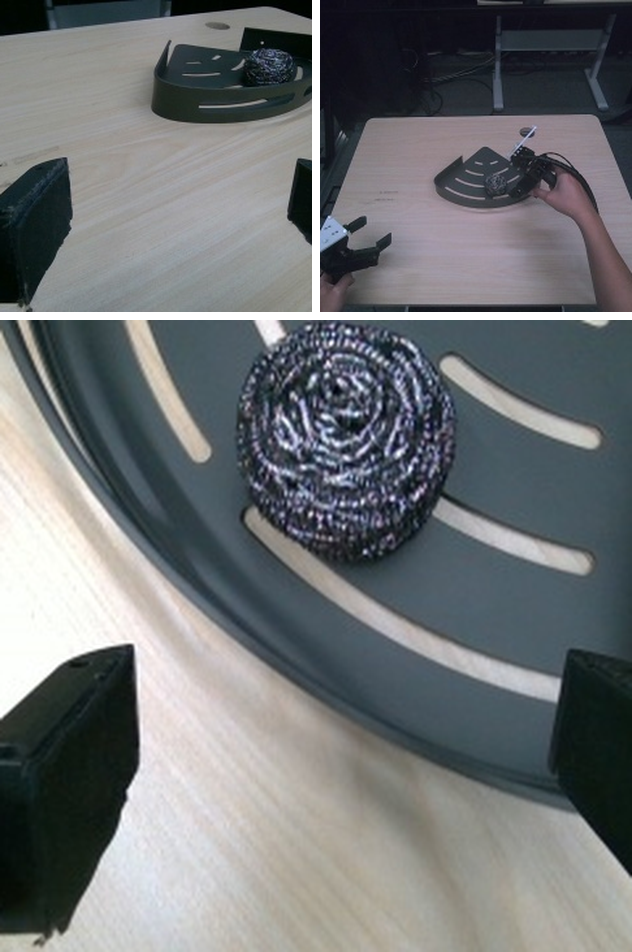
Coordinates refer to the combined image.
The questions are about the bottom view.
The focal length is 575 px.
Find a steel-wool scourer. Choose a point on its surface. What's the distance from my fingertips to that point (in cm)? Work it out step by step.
Where the fingertips would meet: pixel (334, 668), depth ≈ 11.2 cm
Steel-wool scourer: pixel (343, 440), depth ≈ 14.4 cm
Ahead = object depth − fingertip depth = 14.4 − 11.2 = 3.2 cm
Right of the fingertips ≈ 0.5 cm
Down from the fingertips ≈ -5.6 cm
Distance = √(ahead² + right² + down²) = √(3.2² + 0.5² + (-5.6)²) = 6.5 cm
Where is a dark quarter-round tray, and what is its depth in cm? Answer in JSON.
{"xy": [578, 399], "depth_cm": 18.3}
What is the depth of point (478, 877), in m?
0.172
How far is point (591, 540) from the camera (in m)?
0.179
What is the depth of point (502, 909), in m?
0.171
